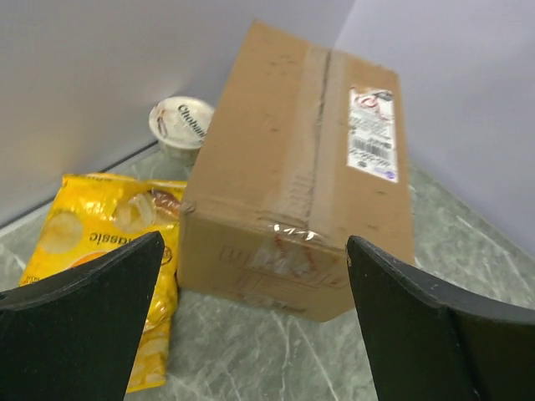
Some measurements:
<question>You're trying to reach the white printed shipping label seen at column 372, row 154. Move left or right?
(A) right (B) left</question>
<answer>(A) right</answer>
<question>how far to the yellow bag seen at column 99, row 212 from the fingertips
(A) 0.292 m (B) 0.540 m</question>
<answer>(A) 0.292 m</answer>
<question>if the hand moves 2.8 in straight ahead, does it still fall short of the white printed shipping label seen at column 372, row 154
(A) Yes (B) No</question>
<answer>(A) Yes</answer>
